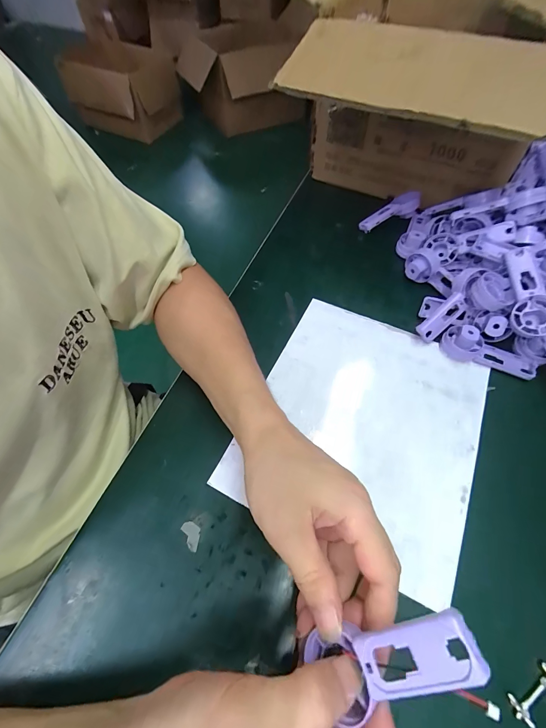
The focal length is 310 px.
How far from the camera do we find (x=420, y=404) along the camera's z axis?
0.315 metres

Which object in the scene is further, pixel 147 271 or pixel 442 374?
pixel 442 374

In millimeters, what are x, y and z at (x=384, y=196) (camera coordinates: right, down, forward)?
(177, -266, 489)

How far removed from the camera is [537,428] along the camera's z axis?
0.302m

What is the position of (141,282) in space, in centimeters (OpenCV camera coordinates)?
(-12.1, -7.5, 28.5)

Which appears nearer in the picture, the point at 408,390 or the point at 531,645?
the point at 531,645

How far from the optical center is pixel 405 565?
24.1 cm

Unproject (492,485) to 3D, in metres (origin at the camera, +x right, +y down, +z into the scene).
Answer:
(0.196, 0.109, 0.275)

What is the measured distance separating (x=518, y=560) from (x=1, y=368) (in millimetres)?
403

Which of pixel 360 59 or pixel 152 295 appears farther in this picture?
pixel 360 59

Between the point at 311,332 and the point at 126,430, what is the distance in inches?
9.42

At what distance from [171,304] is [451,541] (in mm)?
321

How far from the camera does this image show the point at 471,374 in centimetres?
33.2

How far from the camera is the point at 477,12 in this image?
32.3 cm

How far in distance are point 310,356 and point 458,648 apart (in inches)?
9.89

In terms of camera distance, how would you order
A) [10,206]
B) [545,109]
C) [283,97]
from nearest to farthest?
[10,206], [545,109], [283,97]

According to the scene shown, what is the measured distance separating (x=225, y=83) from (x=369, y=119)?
1978mm

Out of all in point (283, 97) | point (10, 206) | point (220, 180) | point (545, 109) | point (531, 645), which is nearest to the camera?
point (10, 206)

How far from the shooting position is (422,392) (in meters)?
0.323

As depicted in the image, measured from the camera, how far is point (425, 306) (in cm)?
36.8

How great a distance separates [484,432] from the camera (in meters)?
0.301

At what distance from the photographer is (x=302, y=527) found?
0.592ft

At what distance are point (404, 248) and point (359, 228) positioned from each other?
0.076 meters
